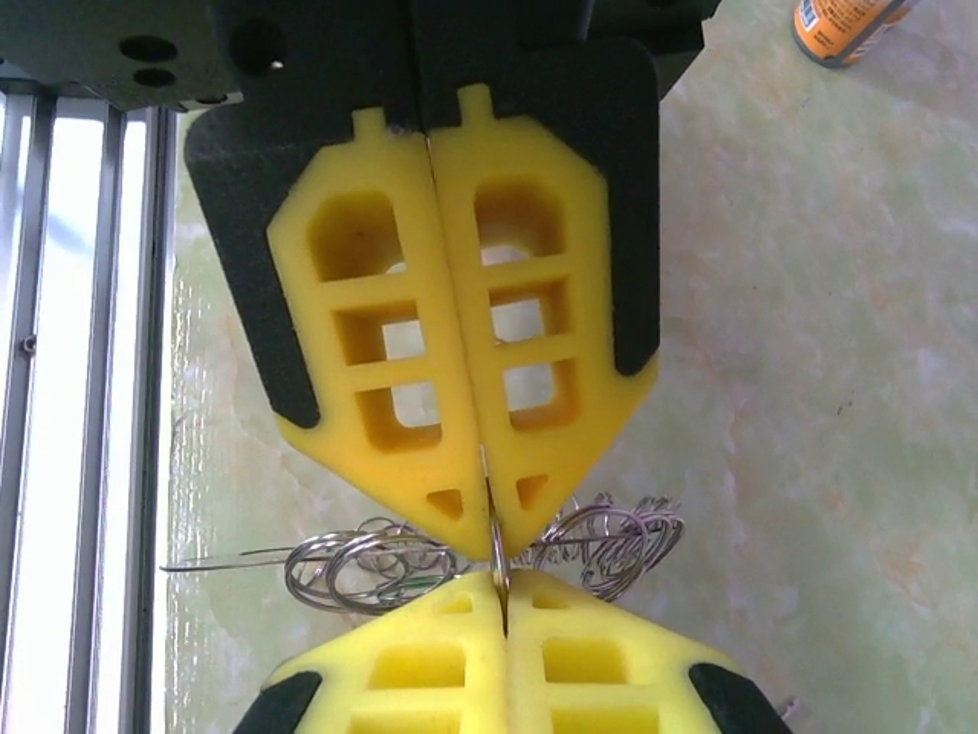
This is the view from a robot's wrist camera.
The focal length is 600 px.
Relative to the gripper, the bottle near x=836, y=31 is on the right.
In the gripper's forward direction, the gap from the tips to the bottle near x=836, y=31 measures 333 millimeters.
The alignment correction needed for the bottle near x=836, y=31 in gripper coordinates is 202 millimeters to the right and 107 millimeters up.
